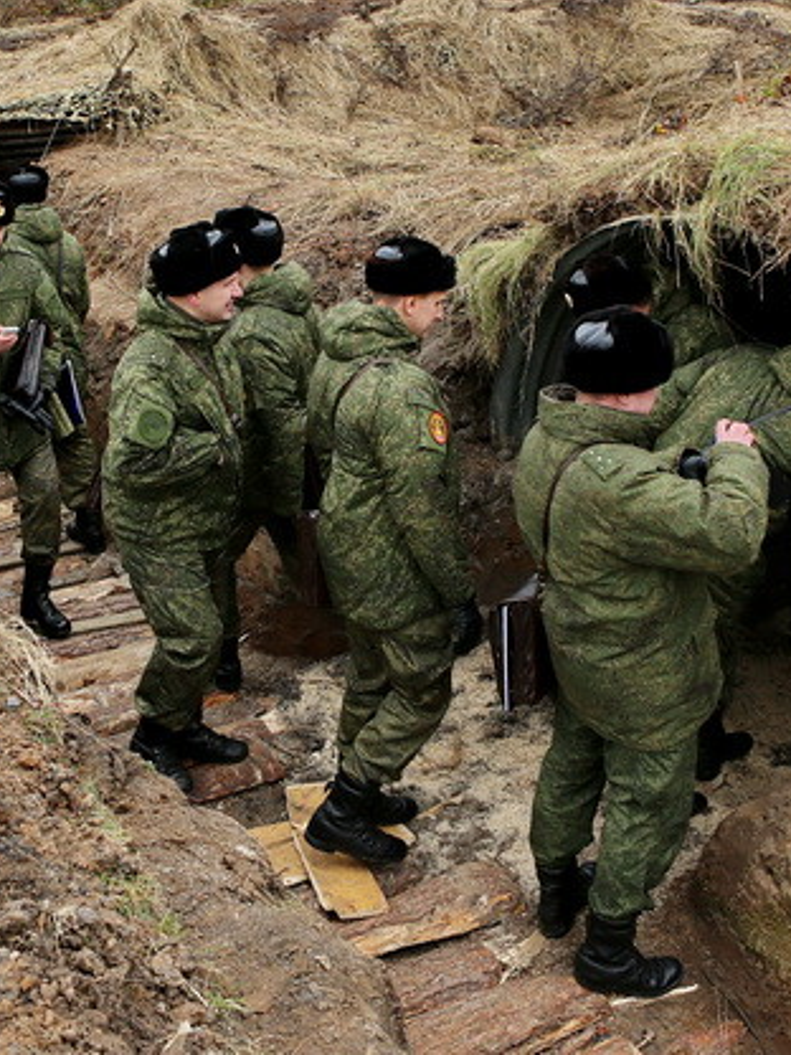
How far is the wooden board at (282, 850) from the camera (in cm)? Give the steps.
Opposite edges: (269, 823), (291, 887)
Actual size ≈ 24.2 cm
Size in pixels = √((291 − 269)² + (887 − 823)²) = 68 px
Focal length ≈ 1310 px
Depth = focal length × actual size / size in pixels = 1310 × 24.2 / 68 = 466.2 cm
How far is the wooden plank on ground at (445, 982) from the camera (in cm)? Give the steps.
Opposite edges: (392, 991), (499, 959)
Actual size ≈ 35.1 cm
Size in pixels = √((499 − 392)² + (991 − 959)²) = 112 px
Depth = focal length × actual size / size in pixels = 1310 × 35.1 / 112 = 410.5 cm
